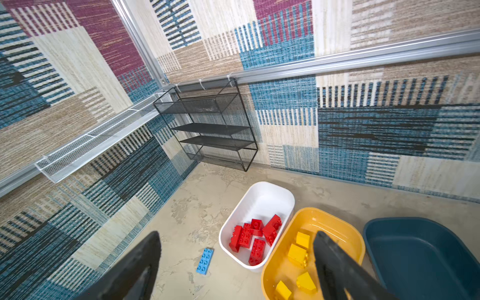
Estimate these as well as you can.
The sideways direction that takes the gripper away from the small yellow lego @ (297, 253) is left.
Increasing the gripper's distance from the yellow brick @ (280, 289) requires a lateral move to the left.
